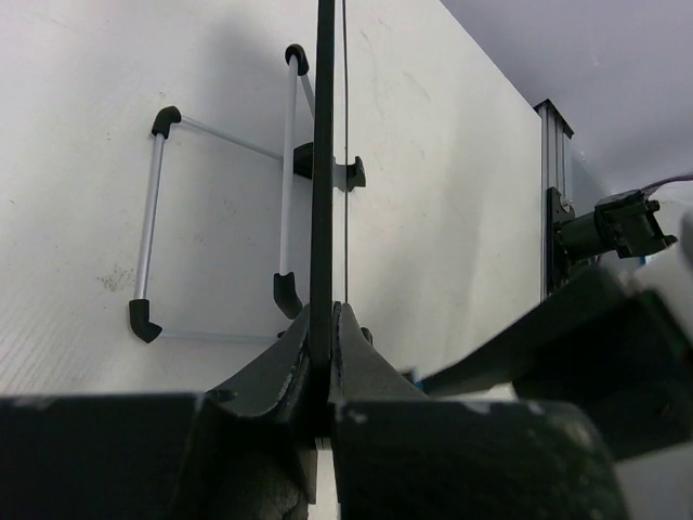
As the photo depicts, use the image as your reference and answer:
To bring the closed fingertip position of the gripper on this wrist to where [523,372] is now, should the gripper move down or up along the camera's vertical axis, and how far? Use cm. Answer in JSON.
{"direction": "down", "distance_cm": 4.0}

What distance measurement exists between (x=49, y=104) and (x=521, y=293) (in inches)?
19.83

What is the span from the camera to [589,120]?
31.29 inches

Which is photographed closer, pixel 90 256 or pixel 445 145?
pixel 90 256

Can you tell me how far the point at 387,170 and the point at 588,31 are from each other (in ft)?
1.663

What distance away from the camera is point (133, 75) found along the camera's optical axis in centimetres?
29.2

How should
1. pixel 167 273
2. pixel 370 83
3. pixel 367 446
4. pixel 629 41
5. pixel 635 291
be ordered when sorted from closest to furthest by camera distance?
pixel 367 446 < pixel 635 291 < pixel 167 273 < pixel 370 83 < pixel 629 41

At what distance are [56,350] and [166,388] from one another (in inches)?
2.35

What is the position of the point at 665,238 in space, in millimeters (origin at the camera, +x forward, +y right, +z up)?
(503, 384, 31)

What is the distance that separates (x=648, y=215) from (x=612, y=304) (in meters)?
0.415

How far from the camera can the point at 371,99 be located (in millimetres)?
459

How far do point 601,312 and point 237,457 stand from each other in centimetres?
19.3

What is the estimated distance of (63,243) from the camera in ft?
0.770

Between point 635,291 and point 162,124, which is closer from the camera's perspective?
point 635,291

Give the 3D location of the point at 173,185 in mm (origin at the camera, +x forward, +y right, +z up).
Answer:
(287, -115, 53)

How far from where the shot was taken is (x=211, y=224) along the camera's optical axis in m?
0.295

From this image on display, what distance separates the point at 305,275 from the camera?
0.334 metres

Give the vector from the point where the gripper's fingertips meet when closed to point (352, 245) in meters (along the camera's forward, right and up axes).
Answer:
(0.224, 0.012, 0.034)

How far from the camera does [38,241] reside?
228 mm

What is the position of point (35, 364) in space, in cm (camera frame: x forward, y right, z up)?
(21.1, -15.5, -5.0)

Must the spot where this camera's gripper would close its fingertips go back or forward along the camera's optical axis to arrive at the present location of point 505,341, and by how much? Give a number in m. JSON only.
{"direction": "forward", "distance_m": 0.064}

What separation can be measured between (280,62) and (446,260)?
0.255 meters

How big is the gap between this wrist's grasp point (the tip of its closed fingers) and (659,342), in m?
0.140

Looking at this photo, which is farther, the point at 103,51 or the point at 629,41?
the point at 629,41

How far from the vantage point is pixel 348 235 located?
37.4cm

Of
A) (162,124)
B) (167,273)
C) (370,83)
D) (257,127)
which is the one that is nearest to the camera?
(167,273)

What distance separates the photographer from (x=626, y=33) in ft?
2.181
